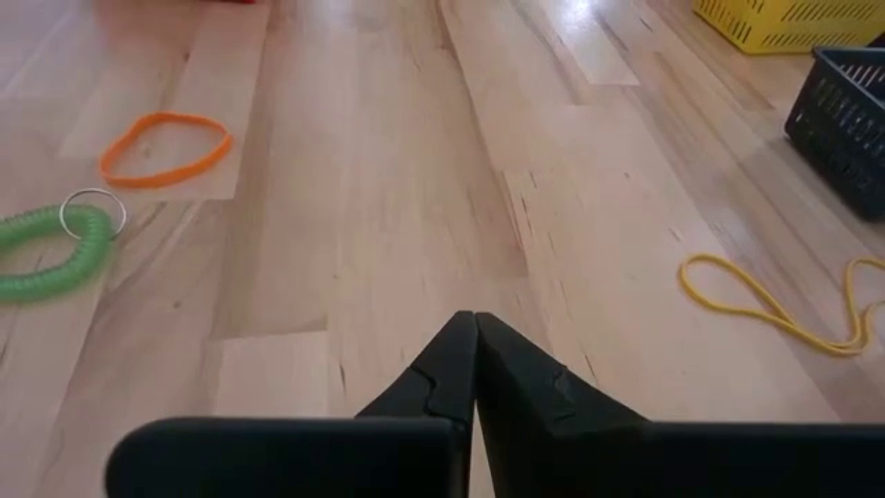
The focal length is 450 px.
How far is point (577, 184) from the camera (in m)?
0.256
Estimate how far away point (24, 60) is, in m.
0.277
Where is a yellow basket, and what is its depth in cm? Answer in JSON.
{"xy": [772, 26], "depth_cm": 35.7}
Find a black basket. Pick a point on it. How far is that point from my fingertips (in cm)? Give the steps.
Where the fingertips would meet: at (483, 329), depth ≈ 10.9 cm
Black basket: at (837, 116), depth ≈ 26.4 cm
Ahead = object depth - fingertip depth = 26.4 - 10.9 = 15.5 cm
Right of the fingertips ≈ 22.6 cm
Down from the fingertips ≈ -9.9 cm
Straight-line distance = √(ahead² + right² + down²) = √(15.5² + 22.6² + (-9.9)²) = 29.1 cm
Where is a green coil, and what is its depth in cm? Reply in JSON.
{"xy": [35, 285], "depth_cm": 17.8}
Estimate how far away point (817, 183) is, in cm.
27.9
